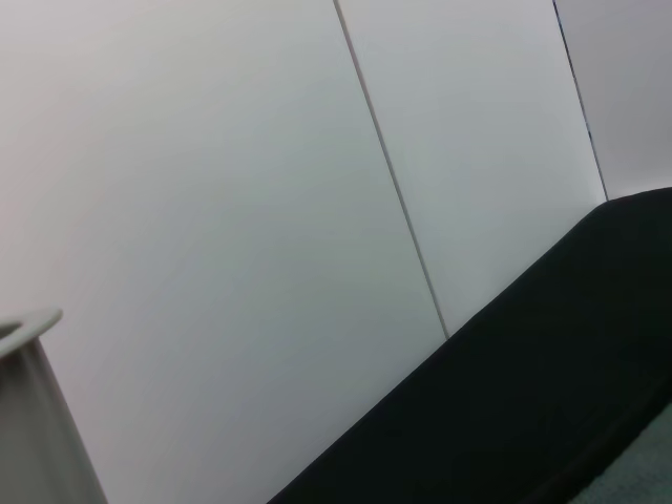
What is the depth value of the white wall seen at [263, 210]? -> 0.516 m
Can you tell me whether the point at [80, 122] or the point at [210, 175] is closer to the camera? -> the point at [80, 122]
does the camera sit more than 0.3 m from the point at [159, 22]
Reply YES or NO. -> YES
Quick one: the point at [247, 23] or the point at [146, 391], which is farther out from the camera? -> the point at [247, 23]
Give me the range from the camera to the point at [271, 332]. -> 0.516 m
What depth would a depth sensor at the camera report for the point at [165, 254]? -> 0.454 m
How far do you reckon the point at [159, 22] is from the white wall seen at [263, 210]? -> 0.157 m
